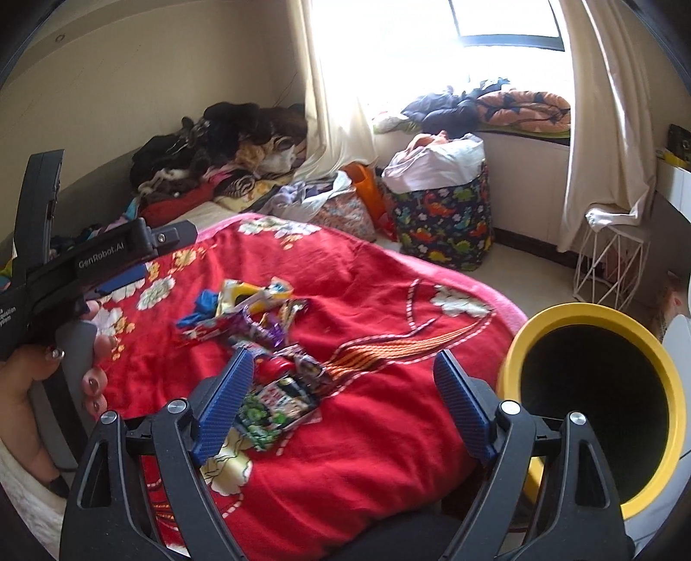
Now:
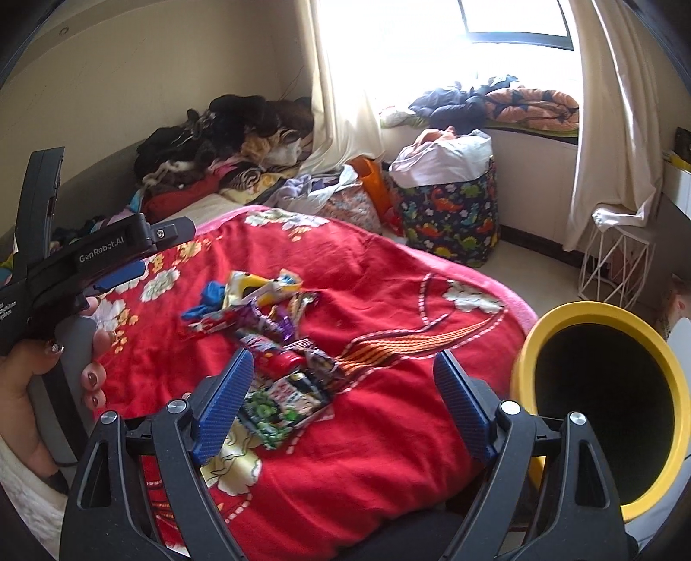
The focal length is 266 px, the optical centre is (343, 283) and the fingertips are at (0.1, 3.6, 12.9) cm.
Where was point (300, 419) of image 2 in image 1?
[289, 422]
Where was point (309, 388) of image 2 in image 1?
[297, 392]
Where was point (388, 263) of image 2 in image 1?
[377, 270]
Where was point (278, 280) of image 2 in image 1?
[269, 288]
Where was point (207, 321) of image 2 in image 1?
[200, 329]
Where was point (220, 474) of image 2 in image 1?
[214, 476]
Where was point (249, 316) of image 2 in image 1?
[241, 324]
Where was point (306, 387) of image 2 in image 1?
[295, 392]
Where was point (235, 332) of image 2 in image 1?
[227, 339]
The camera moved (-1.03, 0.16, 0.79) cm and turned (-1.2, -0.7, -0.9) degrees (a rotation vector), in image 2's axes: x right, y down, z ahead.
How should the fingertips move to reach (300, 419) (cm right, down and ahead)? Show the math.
In image 1: (289, 422)
Lens distortion: too large to triangulate
Estimated depth ≈ 18.9 cm
Right of the camera ≈ -3.4 cm
Down from the camera ≈ 10.8 cm
From the fingertips = (right, down, depth) - fingertips = (-3.4, 10.8, 18.9) - (0.1, 3.6, 12.9) = (-3.5, 7.2, 6.0) cm
Between the fingers? no
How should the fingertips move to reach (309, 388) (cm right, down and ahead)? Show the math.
In image 1: (297, 392)
Lens distortion: too large to triangulate
Estimated depth ≈ 21.3 cm
Right of the camera ≈ -3.0 cm
Down from the camera ≈ 9.0 cm
From the fingertips = (right, down, depth) - fingertips = (-3.0, 9.0, 21.3) - (0.1, 3.6, 12.9) = (-3.1, 5.4, 8.4) cm
Between the fingers? no
